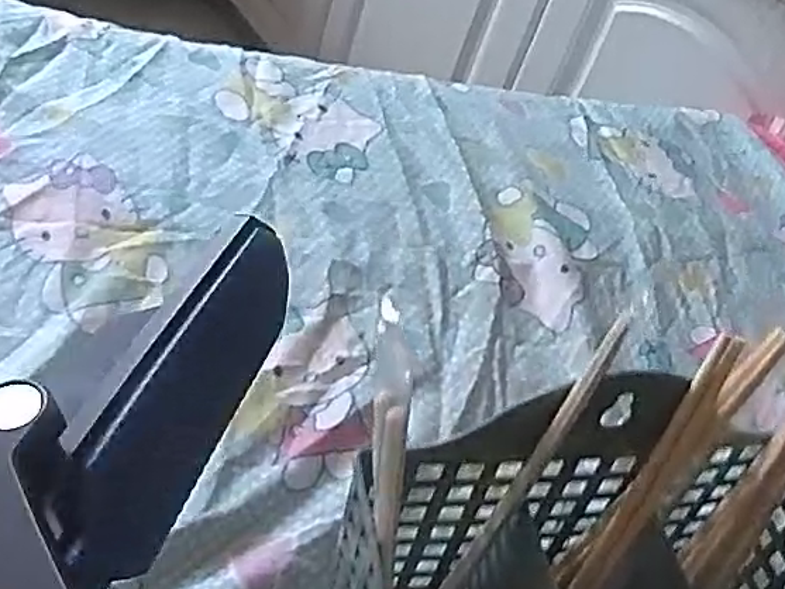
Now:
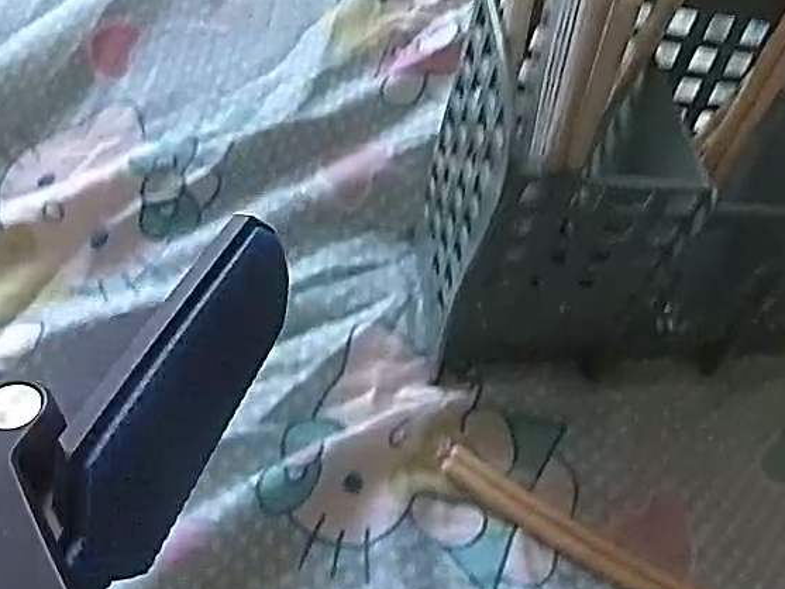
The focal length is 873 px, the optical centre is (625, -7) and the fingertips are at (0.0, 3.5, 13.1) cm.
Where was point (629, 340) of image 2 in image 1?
out of view
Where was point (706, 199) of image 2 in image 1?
out of view
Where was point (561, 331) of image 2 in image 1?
out of view
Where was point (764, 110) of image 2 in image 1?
[632, 539]
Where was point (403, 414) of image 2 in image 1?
out of view
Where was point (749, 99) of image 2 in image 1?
[618, 527]
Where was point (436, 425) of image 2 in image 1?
out of view
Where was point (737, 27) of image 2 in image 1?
[604, 464]
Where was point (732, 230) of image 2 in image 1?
out of view
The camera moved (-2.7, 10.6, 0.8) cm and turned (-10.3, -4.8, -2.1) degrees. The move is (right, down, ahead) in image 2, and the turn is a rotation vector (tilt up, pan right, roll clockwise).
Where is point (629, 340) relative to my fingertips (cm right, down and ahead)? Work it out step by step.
Same point in image 1: out of view, so can't triangulate
Depth ~ 29.0 cm
Right of the camera ~ 0.1 cm
Down from the camera ~ 12.2 cm
Offset = (right, down, depth) - fingertips = (0.1, 12.2, 29.0) - (0.0, 3.5, 13.1) = (0.1, 8.7, 15.9) cm
Would the fingertips close on that exact spot? no
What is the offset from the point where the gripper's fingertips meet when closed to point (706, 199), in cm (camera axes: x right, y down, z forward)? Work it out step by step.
Same point in image 1: out of view, so can't triangulate
Depth ~ 24.2 cm
Right of the camera = (x - centre x) * depth / focal length = (706 - 625) * 24.2 / 873 = 2.2 cm
Down from the camera = (y - centre y) * depth / focal length = (199 - (-7)) * 24.2 / 873 = 5.7 cm
Offset = (right, down, depth) - fingertips = (2.2, 5.7, 24.2) - (0.0, 3.5, 13.1) = (2.2, 2.2, 11.1) cm
Would the fingertips close on that exact spot? no
